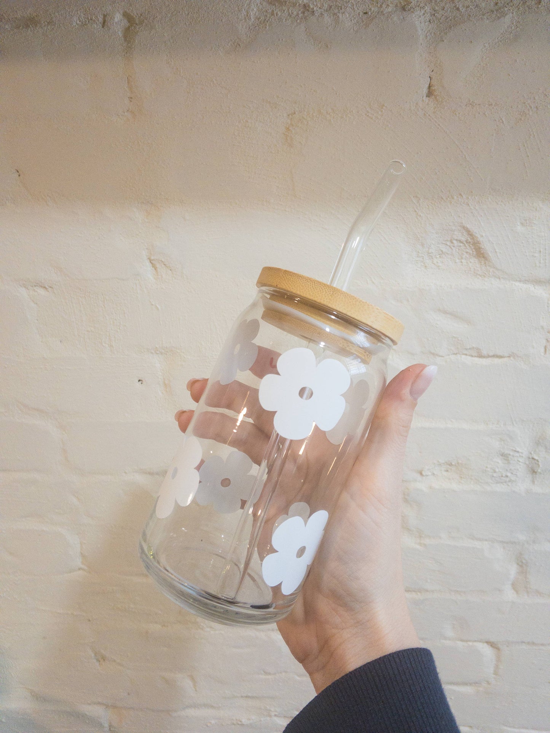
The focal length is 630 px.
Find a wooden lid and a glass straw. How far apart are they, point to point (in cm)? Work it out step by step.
Wooden lid: at (332, 300), depth ≈ 24.7 cm
Glass straw: at (282, 446), depth ≈ 27.1 cm
Offset in the image plane ≈ 6.4 cm
Depth offset = 27.1 - 24.7 = 2.4 cm
Distance = √(offset in the image plane² + depth offset²) = √(6.4² + 2.4²) = 6.8 cm
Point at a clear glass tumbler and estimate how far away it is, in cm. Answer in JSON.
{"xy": [268, 449], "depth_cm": 27.1}
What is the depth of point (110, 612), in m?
0.378
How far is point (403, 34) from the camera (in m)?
0.310
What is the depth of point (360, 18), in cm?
30.9
